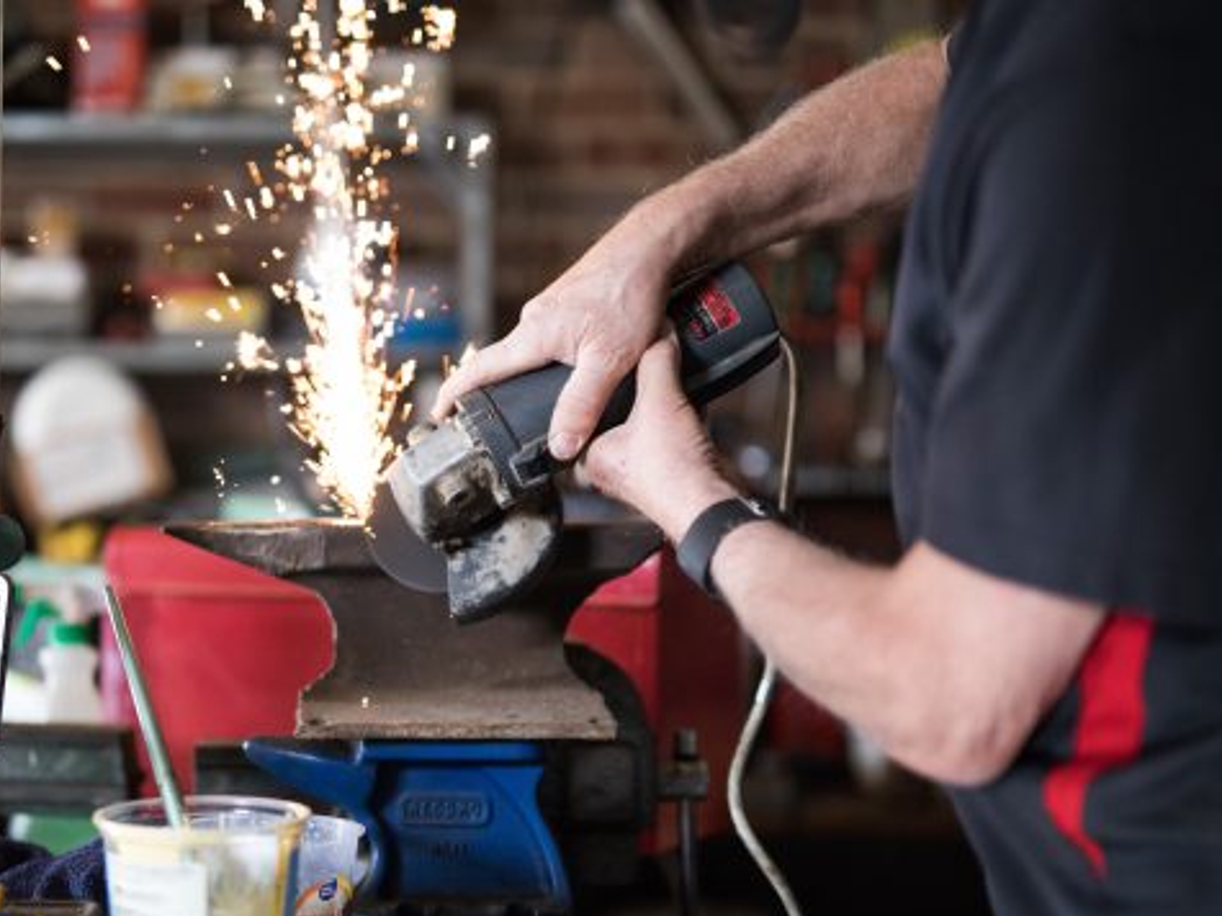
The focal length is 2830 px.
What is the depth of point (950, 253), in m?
1.449
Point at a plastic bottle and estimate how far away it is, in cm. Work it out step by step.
Location: (70, 675)
Endpoints: (65, 623), (73, 721)
Size in pixels = sqrt((73 - 65)**2 + (721 - 623)**2) = 98 px
True size ~ 7.7 cm
Distance from the camera = focal length * true size / size in pixels = 2830 * 7.7 / 98 = 222.4 cm
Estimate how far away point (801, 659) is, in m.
1.496
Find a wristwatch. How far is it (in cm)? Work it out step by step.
Location: (716, 533)
Endpoints: (683, 569), (752, 497)
Size in pixels = sqrt((752 - 683)**2 + (569 - 497)**2) = 100 px
True size ~ 5.5 cm
Distance from the camera = focal length * true size / size in pixels = 2830 * 5.5 / 100 = 155.7 cm
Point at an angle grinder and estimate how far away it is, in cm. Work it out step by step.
Location: (510, 472)
Endpoints: (387, 569), (757, 292)
Size in pixels = sqrt((757 - 387)**2 + (569 - 292)**2) = 462 px
True size ~ 28.2 cm
Distance from the camera = focal length * true size / size in pixels = 2830 * 28.2 / 462 = 172.7 cm
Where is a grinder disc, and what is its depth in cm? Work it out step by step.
Location: (405, 549)
Endpoints: (374, 505), (436, 593)
Size in pixels = sqrt((436 - 374)**2 + (593 - 505)**2) = 108 px
True size ~ 6.7 cm
Distance from the camera = focal length * true size / size in pixels = 2830 * 6.7 / 108 = 175.6 cm
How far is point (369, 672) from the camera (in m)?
1.830
